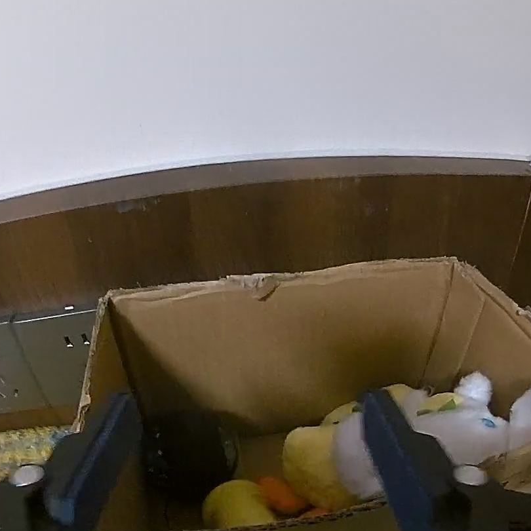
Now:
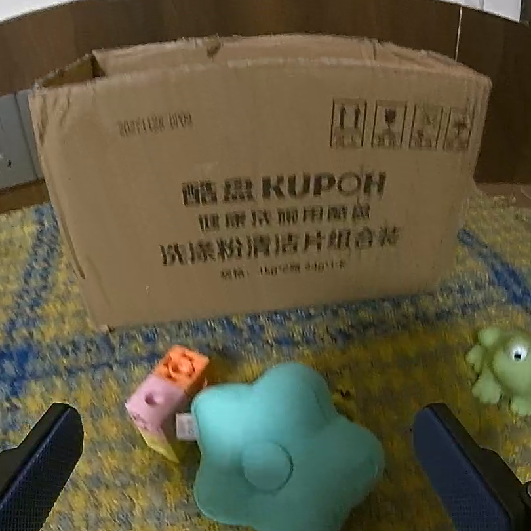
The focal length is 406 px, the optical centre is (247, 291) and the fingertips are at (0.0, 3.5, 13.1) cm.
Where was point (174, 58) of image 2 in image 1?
[216, 303]
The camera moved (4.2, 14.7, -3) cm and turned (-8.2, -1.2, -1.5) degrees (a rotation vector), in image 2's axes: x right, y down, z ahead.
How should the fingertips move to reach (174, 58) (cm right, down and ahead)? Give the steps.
Same point in image 1: (216, 303)
Lens distortion: too large to triangulate
Estimated depth ≈ 26.3 cm
Right of the camera ≈ -5.5 cm
Down from the camera ≈ -17.4 cm
Offset = (right, down, depth) − fingertips = (-5.5, -17.4, 26.3) − (0.0, 3.5, 13.1) = (-5.5, -20.9, 13.2) cm
Is that point where the fingertips would close? no
